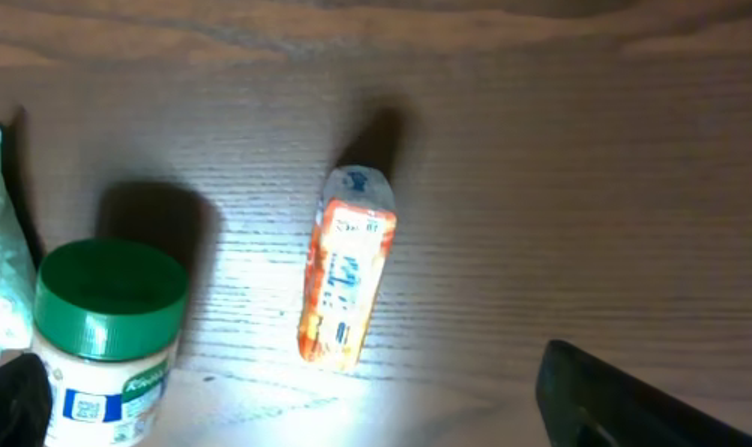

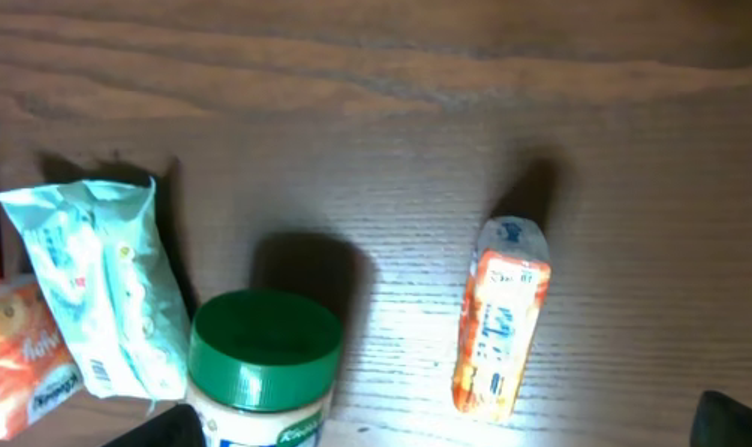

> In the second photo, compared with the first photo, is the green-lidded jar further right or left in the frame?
right
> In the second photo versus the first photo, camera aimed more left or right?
left
